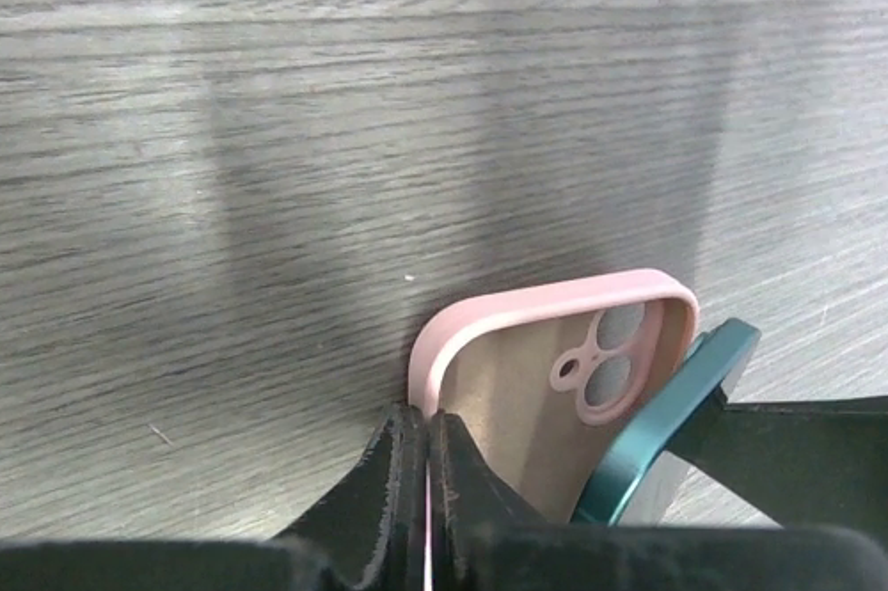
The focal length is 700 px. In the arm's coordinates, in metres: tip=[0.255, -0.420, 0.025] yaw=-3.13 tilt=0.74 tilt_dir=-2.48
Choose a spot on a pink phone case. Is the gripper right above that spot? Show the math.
Pink phone case: at (542, 387)
Going straight down, the gripper lands at: (403, 410)
Error right in the image ~ 0.037 m
Error up in the image ~ -0.003 m
Image right, in the arm's axes = (cos(yaw), sin(yaw)) = (cos(-3.13), sin(-3.13)) = (-1.000, -0.012)
Image up, in the arm's axes = (-sin(yaw), cos(yaw)) = (0.012, -1.000)
Move = error right * image right + error up * image up = 0.037 * (-1.000, -0.012) + (-0.003) * (0.012, -1.000) = (-0.037, 0.003) m
Goal = tip + move = (0.255, -0.420) + (-0.037, 0.003) = (0.218, -0.417) m
Length of the move = sqrt((-0.037)**2 + 0.003**2) = 0.037 m
Lined up (within 0.02 m)? 0.037 >= 0.02, so no
